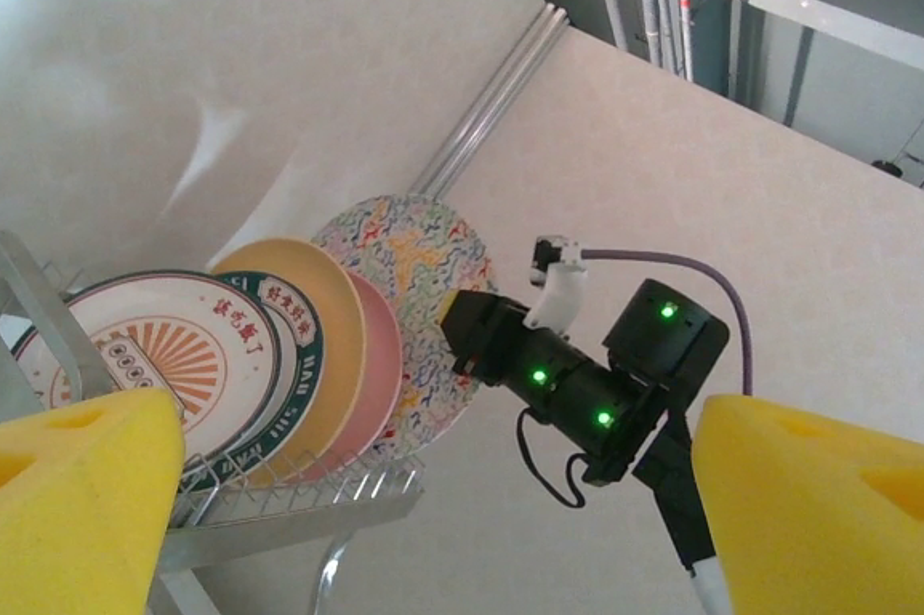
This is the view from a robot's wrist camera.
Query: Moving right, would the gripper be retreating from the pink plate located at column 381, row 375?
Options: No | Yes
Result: Yes
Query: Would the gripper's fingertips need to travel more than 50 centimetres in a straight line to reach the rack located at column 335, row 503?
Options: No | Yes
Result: No
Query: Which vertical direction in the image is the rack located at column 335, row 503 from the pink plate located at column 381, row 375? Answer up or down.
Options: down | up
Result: down
